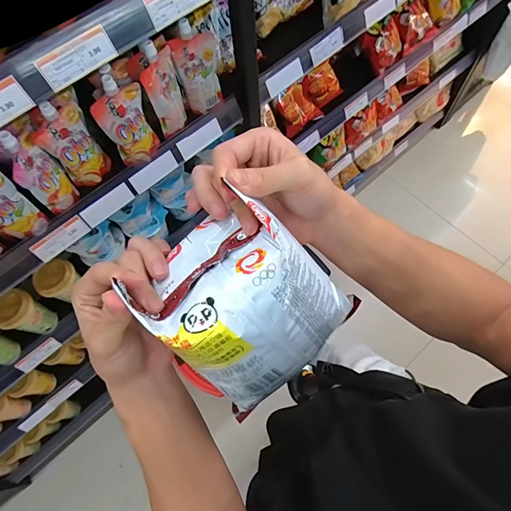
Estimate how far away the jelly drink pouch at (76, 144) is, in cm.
58.7
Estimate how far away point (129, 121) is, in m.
0.577
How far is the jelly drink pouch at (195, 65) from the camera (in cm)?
63.1
